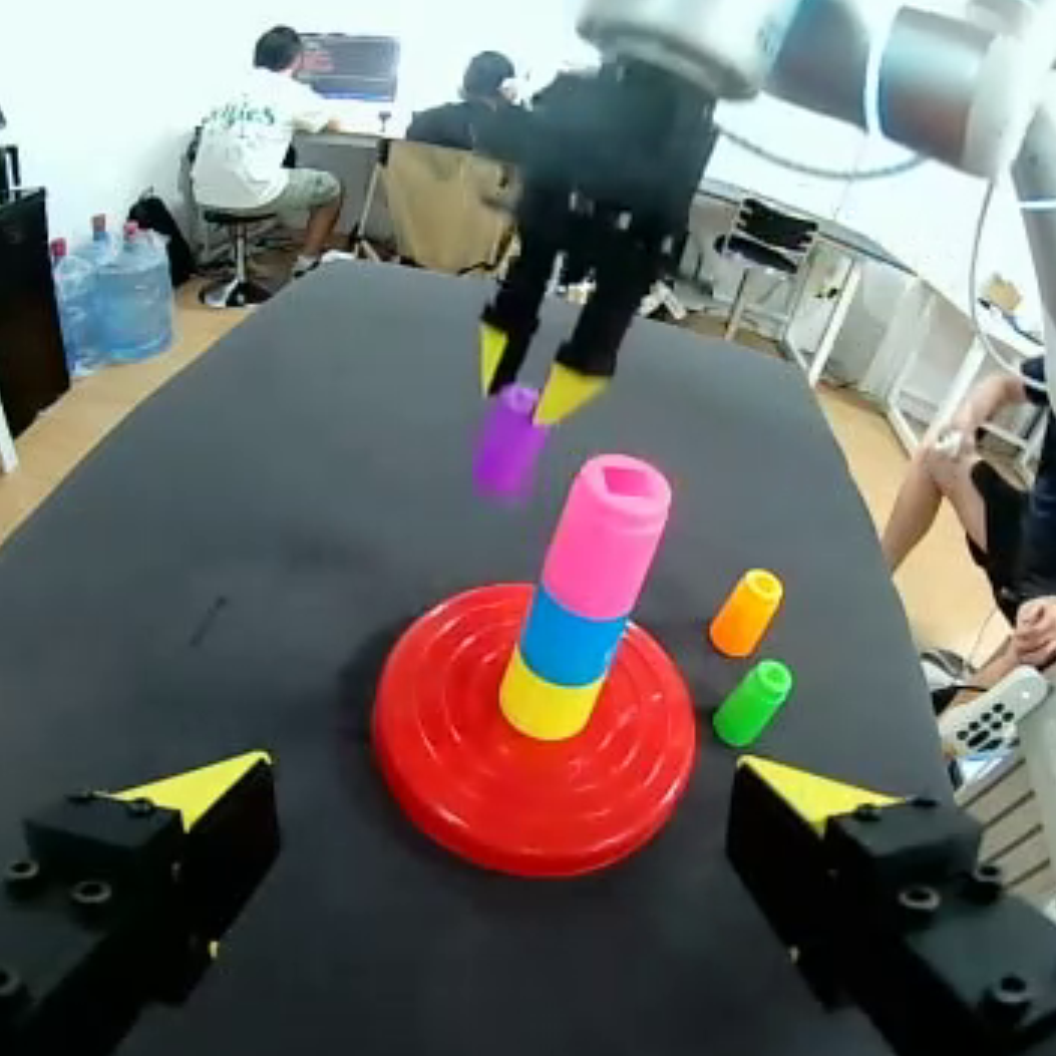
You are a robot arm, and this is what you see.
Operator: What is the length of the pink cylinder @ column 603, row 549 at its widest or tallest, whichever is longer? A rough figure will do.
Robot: approx. 0.06 metres
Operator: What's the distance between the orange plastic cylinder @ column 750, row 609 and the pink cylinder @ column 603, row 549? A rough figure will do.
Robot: approx. 0.19 metres
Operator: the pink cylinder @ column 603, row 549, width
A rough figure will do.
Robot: approx. 0.04 metres
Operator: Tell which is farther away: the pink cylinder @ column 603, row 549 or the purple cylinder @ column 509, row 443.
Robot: the purple cylinder
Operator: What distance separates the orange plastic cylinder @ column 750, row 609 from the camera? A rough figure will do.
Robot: approx. 0.37 metres
